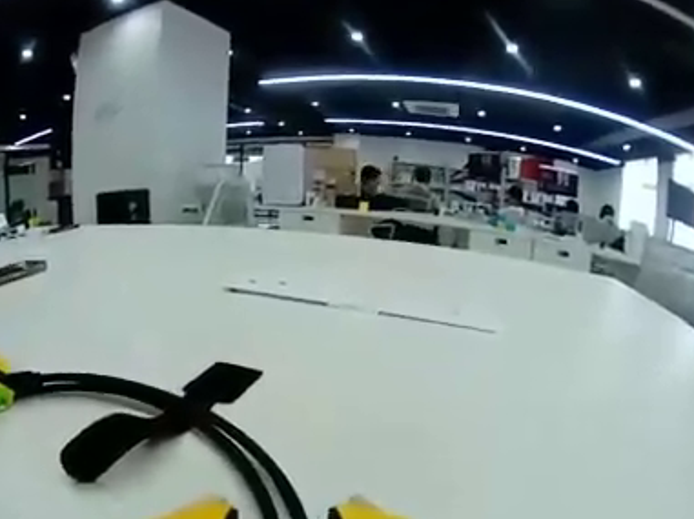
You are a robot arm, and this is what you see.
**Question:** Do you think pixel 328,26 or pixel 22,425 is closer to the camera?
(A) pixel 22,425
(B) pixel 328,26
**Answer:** (A) pixel 22,425

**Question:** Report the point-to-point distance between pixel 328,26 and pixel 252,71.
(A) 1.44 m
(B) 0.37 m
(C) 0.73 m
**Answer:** (A) 1.44 m

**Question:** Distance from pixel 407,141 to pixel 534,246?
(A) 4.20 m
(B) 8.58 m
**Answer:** (A) 4.20 m

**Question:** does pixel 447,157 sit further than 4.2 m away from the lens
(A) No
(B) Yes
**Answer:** (B) Yes

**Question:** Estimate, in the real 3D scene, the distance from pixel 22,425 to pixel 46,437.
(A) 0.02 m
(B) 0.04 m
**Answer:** (A) 0.02 m

